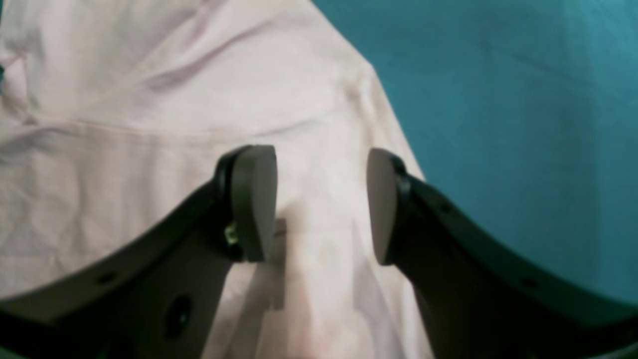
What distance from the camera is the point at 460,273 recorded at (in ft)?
0.208

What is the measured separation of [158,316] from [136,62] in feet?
0.567

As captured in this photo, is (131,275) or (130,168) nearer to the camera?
(131,275)

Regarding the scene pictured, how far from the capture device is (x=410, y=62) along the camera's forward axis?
0.167 m

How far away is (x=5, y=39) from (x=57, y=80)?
0.046m

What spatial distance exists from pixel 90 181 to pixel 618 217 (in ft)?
1.072

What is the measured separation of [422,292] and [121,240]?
0.180 meters

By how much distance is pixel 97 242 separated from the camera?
0.564 feet

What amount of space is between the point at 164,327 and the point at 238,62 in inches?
6.01

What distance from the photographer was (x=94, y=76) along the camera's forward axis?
173 mm

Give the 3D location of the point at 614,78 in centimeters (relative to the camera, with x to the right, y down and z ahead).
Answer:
(17.5, -6.1, 15.9)

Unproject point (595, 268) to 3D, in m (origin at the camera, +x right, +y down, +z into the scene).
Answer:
(0.165, 0.053, 0.161)

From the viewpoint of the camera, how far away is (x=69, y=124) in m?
0.173

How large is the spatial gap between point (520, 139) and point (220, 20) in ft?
0.651

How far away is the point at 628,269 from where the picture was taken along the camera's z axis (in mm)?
160

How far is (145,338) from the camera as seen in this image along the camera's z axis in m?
0.057

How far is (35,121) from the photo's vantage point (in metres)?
0.174

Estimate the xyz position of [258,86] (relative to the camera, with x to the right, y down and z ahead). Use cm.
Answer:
(-3.8, -5.8, 17.0)

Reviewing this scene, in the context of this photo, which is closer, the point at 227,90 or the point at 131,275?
the point at 131,275

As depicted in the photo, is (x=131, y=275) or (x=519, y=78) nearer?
(x=131, y=275)

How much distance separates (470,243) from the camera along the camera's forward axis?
6.3cm
